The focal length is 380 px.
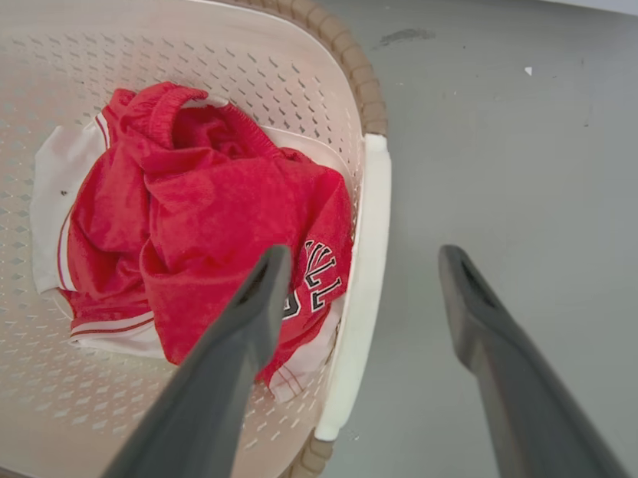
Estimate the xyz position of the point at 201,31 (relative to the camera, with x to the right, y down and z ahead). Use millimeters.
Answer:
(-65, -116, 216)

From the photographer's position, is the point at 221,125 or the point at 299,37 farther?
the point at 221,125

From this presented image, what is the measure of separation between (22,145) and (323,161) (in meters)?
0.243

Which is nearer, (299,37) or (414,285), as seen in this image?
(299,37)

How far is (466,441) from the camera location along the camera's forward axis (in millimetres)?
282

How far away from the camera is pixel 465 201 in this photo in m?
0.291

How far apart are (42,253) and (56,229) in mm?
25

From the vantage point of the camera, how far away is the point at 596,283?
0.883 ft

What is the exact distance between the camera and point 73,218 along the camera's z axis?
0.307m

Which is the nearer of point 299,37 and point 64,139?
point 299,37

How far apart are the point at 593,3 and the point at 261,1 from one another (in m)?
0.238

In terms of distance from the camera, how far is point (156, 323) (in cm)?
28.1

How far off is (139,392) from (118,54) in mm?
228

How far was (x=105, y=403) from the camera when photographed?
26.1cm

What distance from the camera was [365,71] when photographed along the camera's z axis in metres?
0.173

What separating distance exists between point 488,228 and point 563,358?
0.114 m

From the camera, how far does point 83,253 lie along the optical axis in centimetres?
30.4

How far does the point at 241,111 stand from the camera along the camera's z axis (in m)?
0.288

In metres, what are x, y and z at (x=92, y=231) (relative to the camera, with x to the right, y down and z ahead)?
(-0.171, -0.006, 0.303)

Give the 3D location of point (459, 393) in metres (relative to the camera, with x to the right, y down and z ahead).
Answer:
(0.109, 0.120, 0.285)

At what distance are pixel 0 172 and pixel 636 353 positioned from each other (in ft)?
1.669
